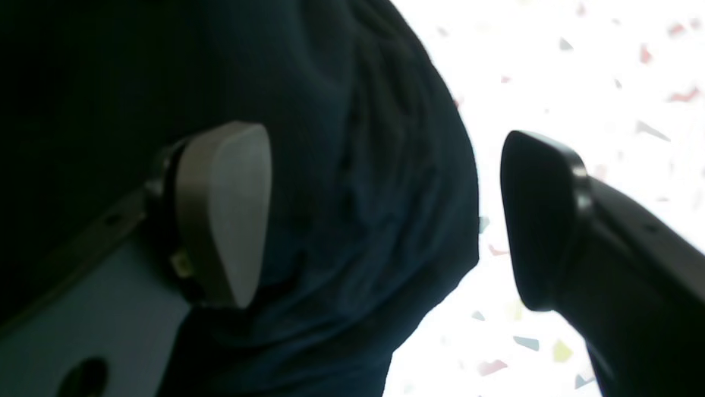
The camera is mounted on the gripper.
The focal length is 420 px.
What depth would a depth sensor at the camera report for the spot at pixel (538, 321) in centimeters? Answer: 21.2 cm
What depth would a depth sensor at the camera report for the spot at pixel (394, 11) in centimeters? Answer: 18.8 cm
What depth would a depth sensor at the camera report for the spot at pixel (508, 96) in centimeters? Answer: 20.0 cm
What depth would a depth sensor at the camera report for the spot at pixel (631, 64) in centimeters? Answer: 20.2 cm
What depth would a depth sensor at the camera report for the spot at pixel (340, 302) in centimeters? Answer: 18.4 cm
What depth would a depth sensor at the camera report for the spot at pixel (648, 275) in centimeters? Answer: 6.0 cm
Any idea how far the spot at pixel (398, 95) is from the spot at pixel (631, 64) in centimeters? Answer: 12.5 cm
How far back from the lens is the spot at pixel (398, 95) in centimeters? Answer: 18.4 cm
